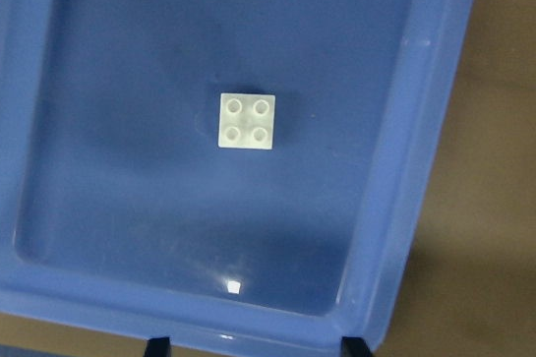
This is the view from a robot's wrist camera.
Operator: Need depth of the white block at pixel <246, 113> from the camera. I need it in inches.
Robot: 10.7 in
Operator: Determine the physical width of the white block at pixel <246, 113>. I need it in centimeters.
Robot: 3.2 cm
